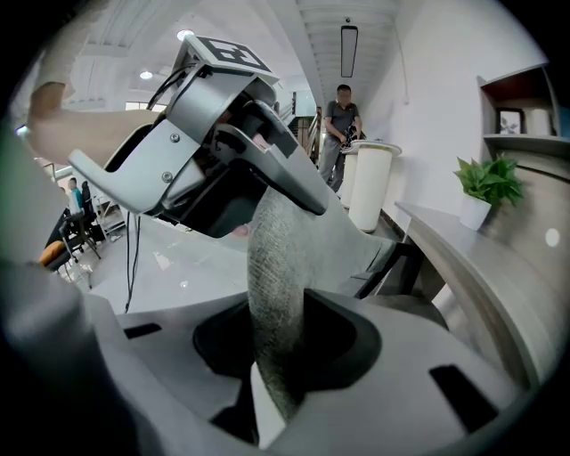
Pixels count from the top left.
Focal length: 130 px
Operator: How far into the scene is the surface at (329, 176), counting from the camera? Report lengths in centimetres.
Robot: Looks like 191.4 cm.
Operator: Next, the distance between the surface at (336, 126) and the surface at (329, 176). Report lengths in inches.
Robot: It comes to 28.8 in.
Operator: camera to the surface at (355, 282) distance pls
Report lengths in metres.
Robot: Close to 0.630 m.
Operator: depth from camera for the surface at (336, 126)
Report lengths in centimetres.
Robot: It's roughly 154.0 cm from the lens.
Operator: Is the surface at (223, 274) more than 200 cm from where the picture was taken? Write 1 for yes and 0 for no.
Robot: 0
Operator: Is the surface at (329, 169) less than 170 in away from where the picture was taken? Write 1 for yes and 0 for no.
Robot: 1
